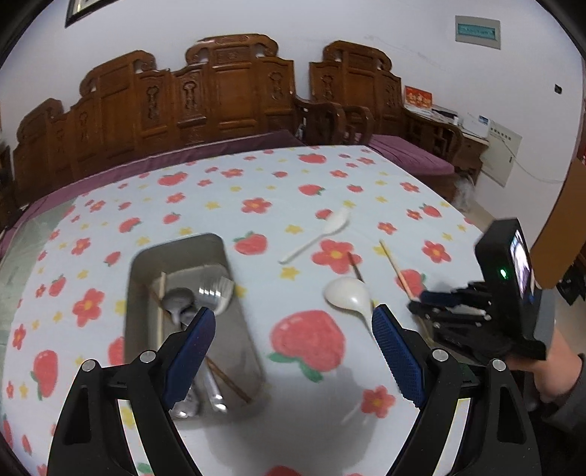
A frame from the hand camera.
### What's the range from the camera to point column 355, row 216? Round it.
41cm

### which one is more distant point column 374, row 74 or point column 332, row 358
point column 374, row 74

### Please report the distance between the lens and point column 387, row 117. Round it.
135cm

### Quick one: depth of point column 235, row 407? Round it.
17cm

### How far into the scene is point column 258, row 341, counting from the camera? Round it.
22cm

